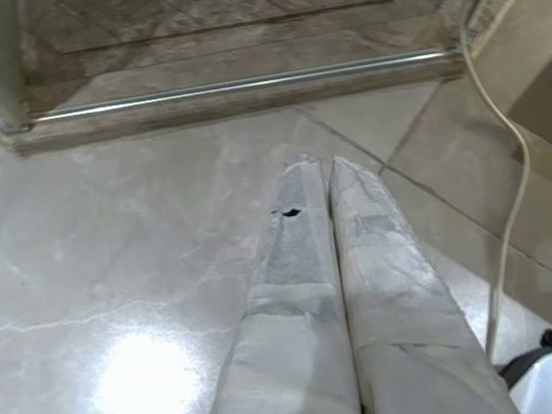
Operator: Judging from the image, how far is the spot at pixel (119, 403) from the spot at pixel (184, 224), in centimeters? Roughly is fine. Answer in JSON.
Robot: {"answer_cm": 24}
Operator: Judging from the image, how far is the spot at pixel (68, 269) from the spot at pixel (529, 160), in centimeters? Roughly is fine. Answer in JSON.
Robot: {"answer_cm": 62}
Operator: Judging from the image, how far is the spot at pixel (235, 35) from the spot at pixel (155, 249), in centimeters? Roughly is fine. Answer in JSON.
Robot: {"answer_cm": 31}
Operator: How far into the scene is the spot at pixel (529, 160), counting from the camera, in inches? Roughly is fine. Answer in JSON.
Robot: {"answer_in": 34}
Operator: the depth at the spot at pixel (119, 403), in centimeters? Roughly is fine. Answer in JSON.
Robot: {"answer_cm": 79}
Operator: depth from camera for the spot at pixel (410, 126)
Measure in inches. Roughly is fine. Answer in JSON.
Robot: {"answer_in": 35}
